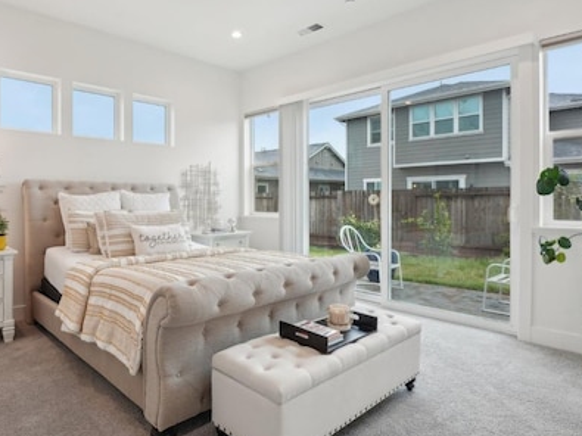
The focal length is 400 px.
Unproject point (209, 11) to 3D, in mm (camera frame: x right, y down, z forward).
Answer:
(-794, -1993, 3717)

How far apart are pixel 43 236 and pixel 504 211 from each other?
13.4 feet

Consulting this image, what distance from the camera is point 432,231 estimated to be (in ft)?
13.6

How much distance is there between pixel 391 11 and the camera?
4.00 m

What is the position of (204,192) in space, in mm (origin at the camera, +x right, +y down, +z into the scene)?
(-1150, -337, 5059)

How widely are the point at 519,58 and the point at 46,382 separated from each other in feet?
13.8

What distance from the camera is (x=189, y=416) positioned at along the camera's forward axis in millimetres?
1885

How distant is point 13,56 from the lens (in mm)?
3299

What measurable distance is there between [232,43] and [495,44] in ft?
8.49

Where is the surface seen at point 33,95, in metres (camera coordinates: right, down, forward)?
(-2.52, -1.20, 3.53)

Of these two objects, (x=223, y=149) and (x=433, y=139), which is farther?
(x=223, y=149)

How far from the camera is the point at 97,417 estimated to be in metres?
1.97

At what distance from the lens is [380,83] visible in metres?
4.25

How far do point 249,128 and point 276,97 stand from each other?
25.1 inches

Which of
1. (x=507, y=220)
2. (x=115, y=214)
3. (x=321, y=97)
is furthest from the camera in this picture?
(x=321, y=97)

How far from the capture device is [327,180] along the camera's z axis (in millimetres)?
4903

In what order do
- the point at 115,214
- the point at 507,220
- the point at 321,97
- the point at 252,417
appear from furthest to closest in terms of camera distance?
the point at 321,97 → the point at 507,220 → the point at 115,214 → the point at 252,417

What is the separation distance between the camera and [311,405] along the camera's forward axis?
1.70m

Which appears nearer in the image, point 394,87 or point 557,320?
point 557,320

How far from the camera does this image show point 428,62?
3893mm

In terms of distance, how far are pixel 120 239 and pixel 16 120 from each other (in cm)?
169

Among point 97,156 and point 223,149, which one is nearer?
point 97,156

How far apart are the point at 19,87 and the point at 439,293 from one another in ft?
14.8
